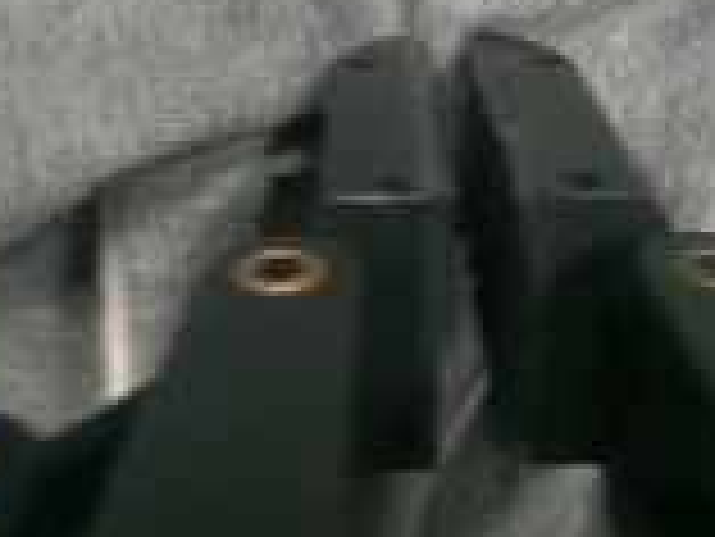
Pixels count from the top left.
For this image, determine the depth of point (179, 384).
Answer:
It's 2.5 inches away.
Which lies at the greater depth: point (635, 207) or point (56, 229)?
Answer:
It's point (56, 229).
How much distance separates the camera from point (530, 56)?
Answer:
3.9 inches or so.
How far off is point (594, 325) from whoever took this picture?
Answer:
3.2 inches, roughly.
